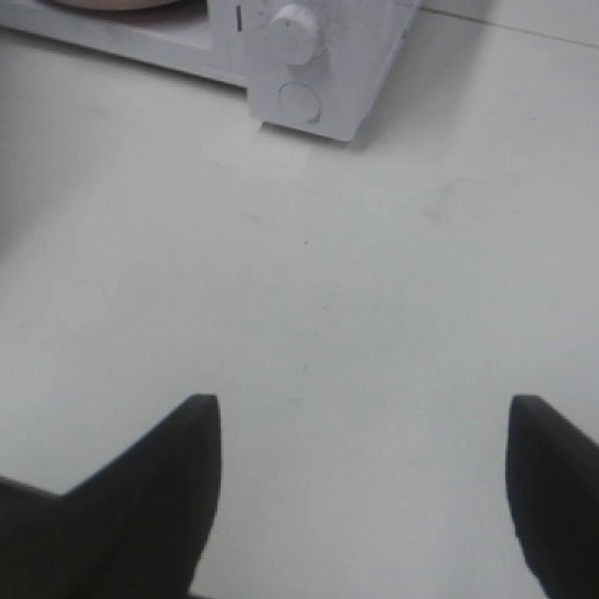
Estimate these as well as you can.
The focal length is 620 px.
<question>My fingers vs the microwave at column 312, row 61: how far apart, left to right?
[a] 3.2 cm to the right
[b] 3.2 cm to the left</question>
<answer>b</answer>
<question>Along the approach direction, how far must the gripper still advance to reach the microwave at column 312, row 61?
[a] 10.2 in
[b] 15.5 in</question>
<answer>b</answer>
